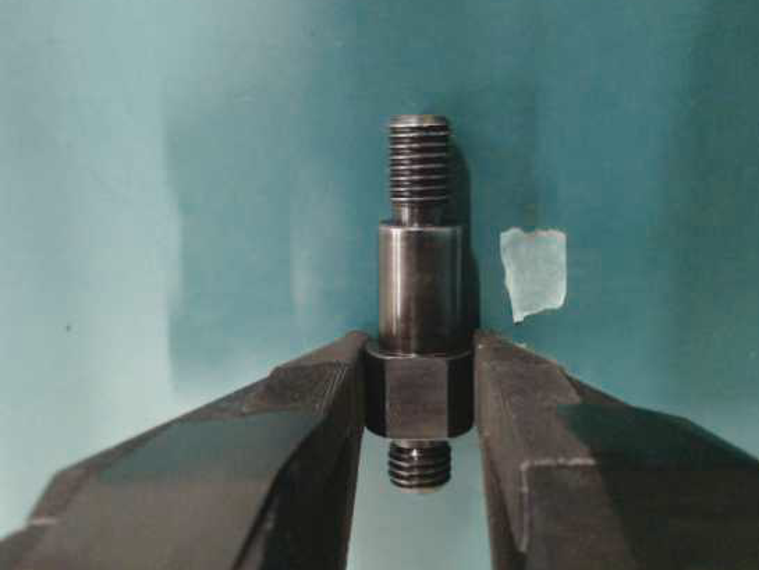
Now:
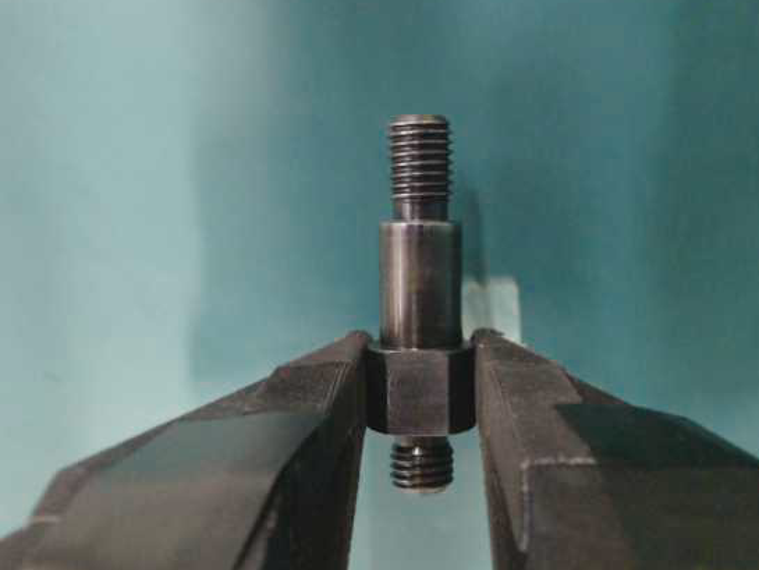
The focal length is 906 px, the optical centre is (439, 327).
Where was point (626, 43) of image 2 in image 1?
out of view
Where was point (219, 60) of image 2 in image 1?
out of view
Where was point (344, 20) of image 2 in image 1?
out of view
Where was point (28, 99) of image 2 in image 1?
out of view
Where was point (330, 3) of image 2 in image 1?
out of view
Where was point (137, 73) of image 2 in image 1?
out of view
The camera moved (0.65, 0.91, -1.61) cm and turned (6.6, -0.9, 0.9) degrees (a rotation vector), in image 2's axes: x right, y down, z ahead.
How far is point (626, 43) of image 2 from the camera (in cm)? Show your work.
Match in image 1: out of view, so can't triangulate
Depth ≈ 16.4 cm
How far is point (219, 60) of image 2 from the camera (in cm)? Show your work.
Match in image 1: out of view, so can't triangulate
Depth ≈ 16.5 cm
